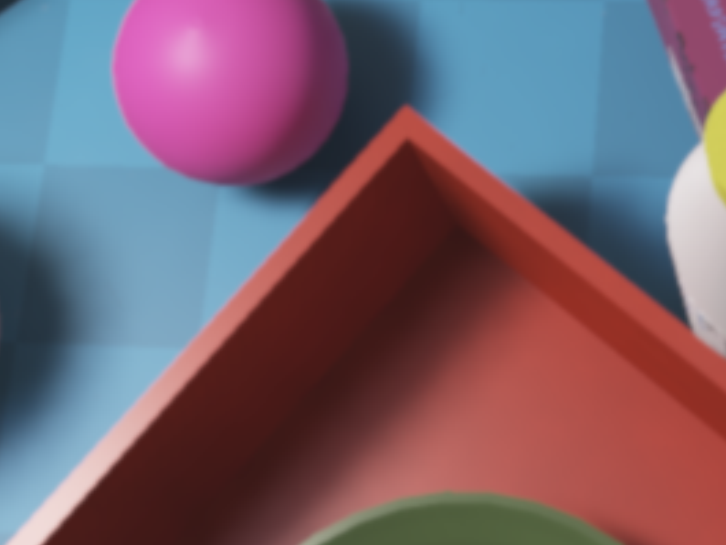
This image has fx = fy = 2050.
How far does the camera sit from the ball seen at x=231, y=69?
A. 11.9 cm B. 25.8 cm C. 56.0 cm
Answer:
C. 56.0 cm
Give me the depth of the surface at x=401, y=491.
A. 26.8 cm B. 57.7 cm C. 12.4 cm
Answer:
B. 57.7 cm
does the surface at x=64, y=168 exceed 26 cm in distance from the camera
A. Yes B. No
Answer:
A. Yes
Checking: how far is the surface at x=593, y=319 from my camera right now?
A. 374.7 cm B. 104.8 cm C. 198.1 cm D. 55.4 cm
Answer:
D. 55.4 cm
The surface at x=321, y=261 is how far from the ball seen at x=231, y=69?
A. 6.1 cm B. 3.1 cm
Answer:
A. 6.1 cm
